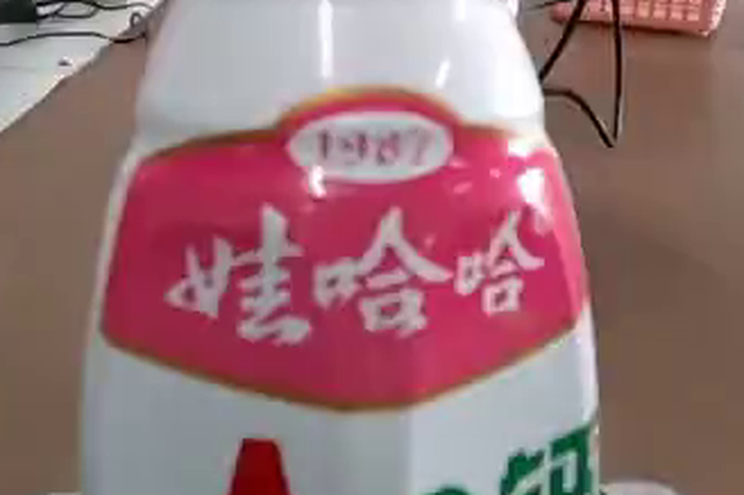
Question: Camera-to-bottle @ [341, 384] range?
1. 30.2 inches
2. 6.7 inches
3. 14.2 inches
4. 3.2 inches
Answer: 4

